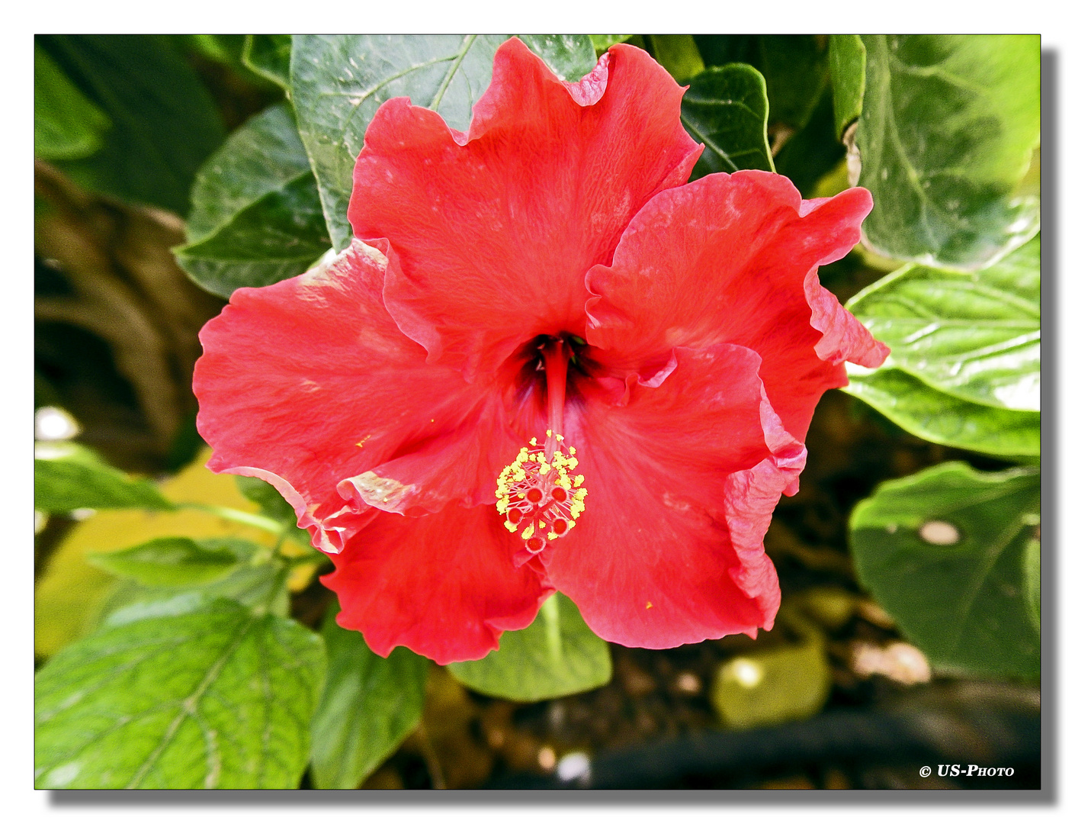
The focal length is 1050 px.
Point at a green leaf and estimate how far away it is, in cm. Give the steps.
Position in the image: (375, 80)
Endpoints: (300, 133), (579, 39)
Apparent size = sqrt((579 - 300)^2 + (133 - 39)^2) = 294 px
Real size ≈ 6.3 cm
Depth = focal length * real size / apparent size = 1050 * 6.3 / 294 = 22.5 cm
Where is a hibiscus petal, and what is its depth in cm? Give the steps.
Position in the image: (516, 197)
Endpoints: (387, 304), (668, 74)
Apparent size = sqrt((668 - 387)^2 + (304 - 74)^2) = 363 px
Real size ≈ 6.8 cm
Depth = focal length * real size / apparent size = 1050 * 6.8 / 363 = 19.7 cm
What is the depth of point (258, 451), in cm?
20.4
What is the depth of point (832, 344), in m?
0.195
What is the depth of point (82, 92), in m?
0.321
